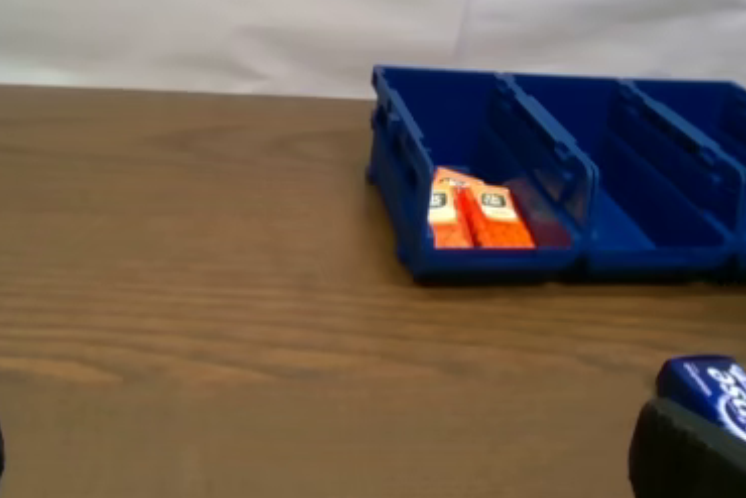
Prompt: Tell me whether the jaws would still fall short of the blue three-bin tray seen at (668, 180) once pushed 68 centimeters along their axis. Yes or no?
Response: no

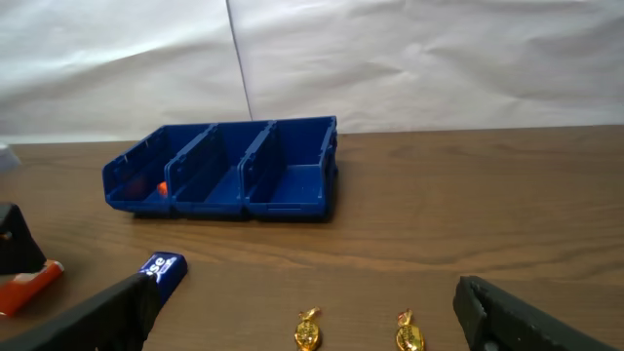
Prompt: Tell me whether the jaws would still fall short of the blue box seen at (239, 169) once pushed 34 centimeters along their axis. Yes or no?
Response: no

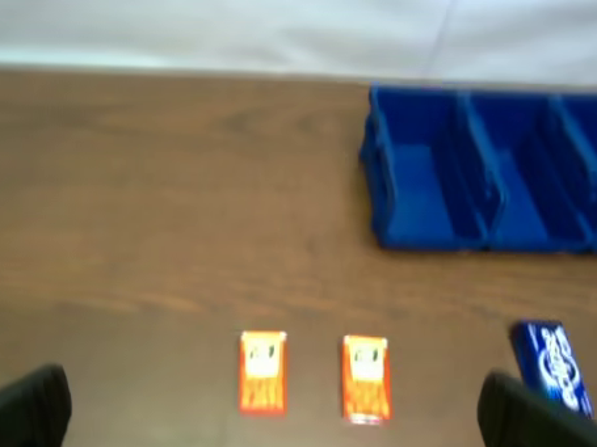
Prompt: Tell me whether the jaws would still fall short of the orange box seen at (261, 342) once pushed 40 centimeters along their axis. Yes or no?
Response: no

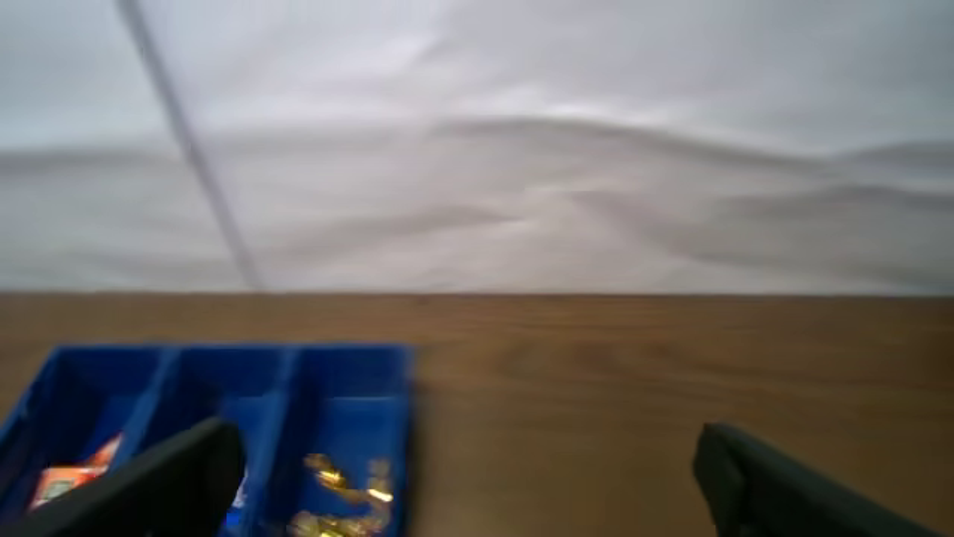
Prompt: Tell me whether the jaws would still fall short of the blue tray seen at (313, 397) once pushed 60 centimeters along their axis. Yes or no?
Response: no

